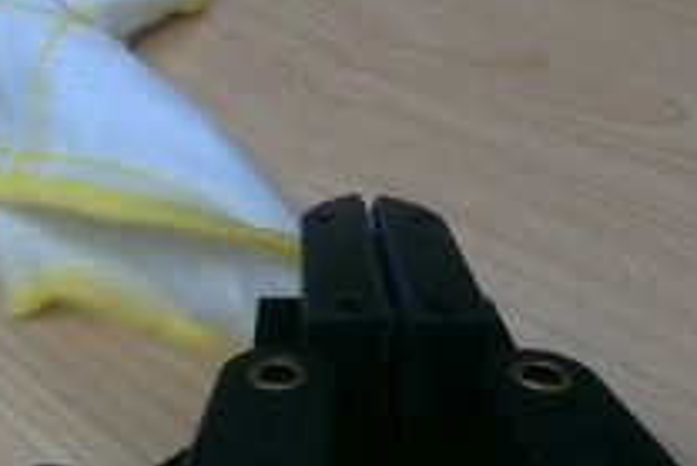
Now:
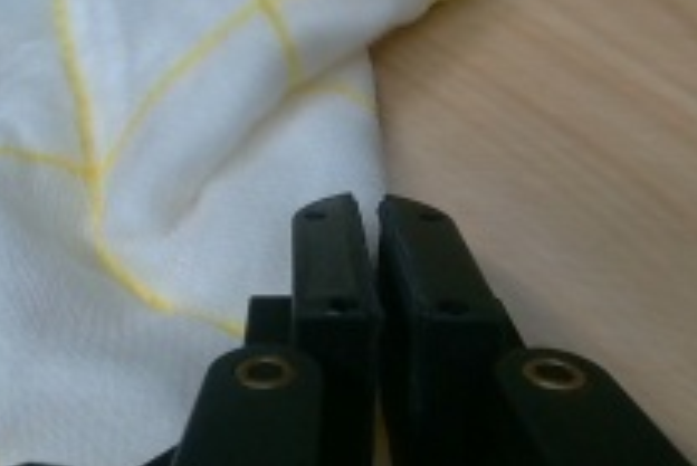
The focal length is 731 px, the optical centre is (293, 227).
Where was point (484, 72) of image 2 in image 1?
[204, 18]
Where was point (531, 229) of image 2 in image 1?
[216, 81]
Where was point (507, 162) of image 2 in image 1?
[209, 55]
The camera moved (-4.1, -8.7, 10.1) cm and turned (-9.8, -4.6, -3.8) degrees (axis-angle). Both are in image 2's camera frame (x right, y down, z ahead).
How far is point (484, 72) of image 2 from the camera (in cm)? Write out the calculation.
Match in image 1: (204, 18)
Lens distortion: small
With the camera's turn undone = (204, 18) rotated by (9.8, 4.6, 3.8) degrees = (278, -128)
Disparity in x = 278 - 484 = -206 px
Pixels from centre = 278 - 293 = -15 px
Depth = (focal length * move right - pixels from centre * move ahead) / disparity = (731 * (-4.1) - (-15) * 10.1) / (-206) = (-2997.1 - (-151.5)) / (-206) = -2845.6 / (-206) = 13.8 cm
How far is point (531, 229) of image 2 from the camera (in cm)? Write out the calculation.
Match in image 1: (216, 81)
Lens distortion: small
With the camera's turn undone = (216, 81) rotated by (9.8, 4.6, 3.8) degrees = (287, -57)
Disparity in y = -57 - 229 = -286 px
Pixels from centre = -57 - 227 = -284 px
Depth = (focal length * move down - pixels from centre * move ahead) / disparity = (731 * (-8.7) - (-284) * 10.1) / (-286) = (-6359.7 - (-2868.4)) / (-286) = -3491.3 / (-286) = 12.2 cm
